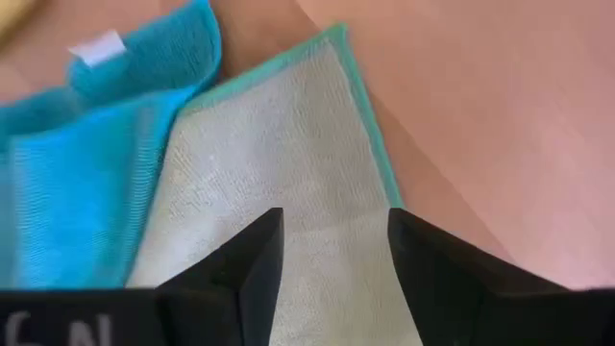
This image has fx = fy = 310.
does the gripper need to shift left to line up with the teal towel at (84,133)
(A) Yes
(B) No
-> A
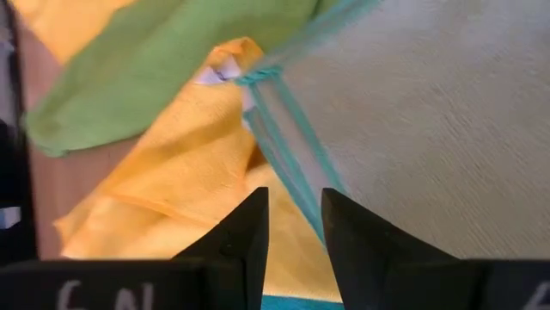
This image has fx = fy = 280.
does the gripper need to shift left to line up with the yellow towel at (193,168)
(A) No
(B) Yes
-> B
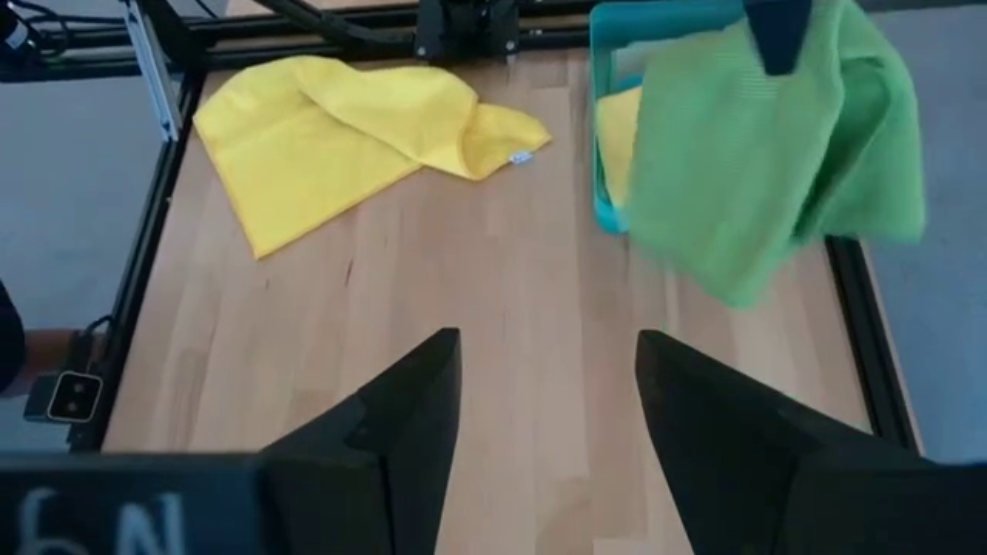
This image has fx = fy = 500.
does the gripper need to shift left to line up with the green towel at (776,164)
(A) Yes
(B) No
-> B
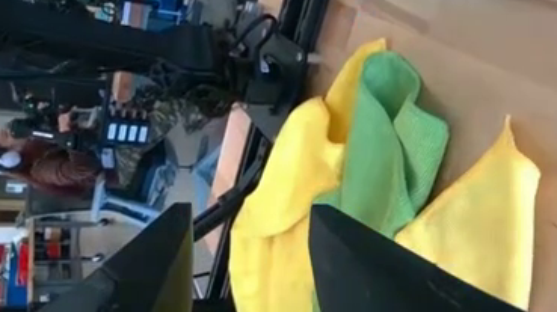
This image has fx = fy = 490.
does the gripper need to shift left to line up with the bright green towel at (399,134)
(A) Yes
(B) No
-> B
